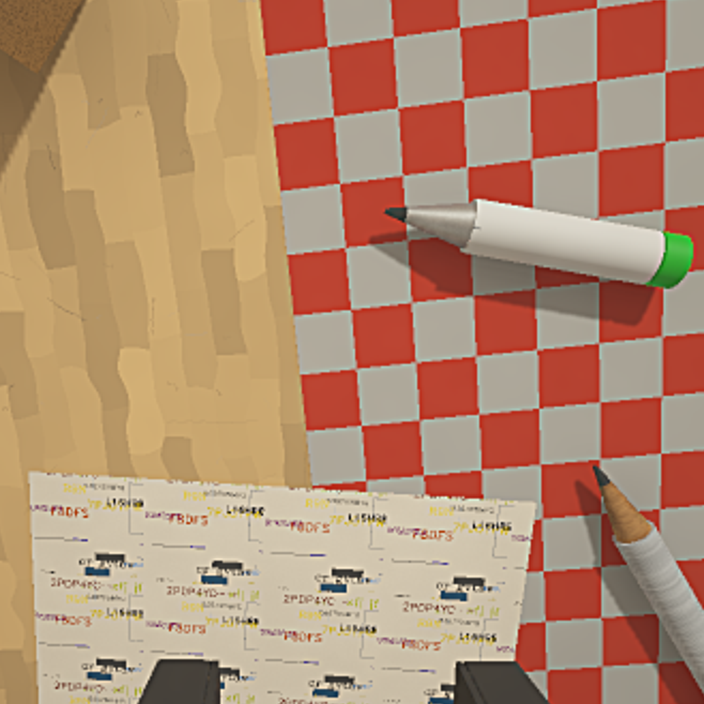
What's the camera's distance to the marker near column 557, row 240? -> Roughly 246 mm.
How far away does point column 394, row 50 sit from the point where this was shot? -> Point column 394, row 50 sits about 254 mm away.
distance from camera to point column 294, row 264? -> 261 mm.
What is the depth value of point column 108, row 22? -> Roughly 246 mm.
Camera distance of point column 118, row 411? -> Around 264 mm.
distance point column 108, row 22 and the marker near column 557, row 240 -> About 177 mm.
